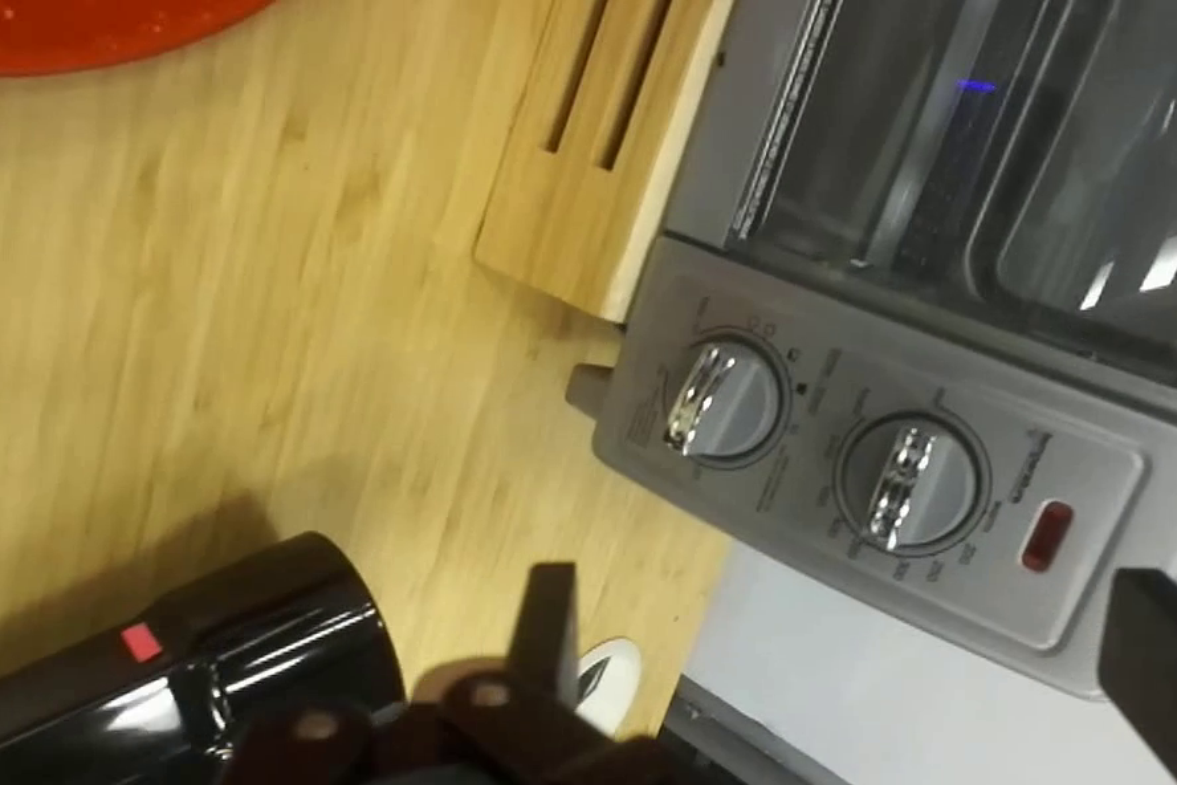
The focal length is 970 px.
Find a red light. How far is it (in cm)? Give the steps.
Location: (1049, 535)
Opposite edges: (1030, 570), (1063, 502)
Apparent size = sqrt((1063 - 1030)^2 + (570 - 502)^2) = 76 px
Actual size ≈ 2.1 cm
Distance from the camera = focal length * actual size / apparent size = 970 * 2.1 / 76 = 26.8 cm
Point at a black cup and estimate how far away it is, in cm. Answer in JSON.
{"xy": [126, 722], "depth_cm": 27.1}
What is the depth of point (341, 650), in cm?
29.7
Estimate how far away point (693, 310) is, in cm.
30.6
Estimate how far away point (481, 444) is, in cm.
39.7
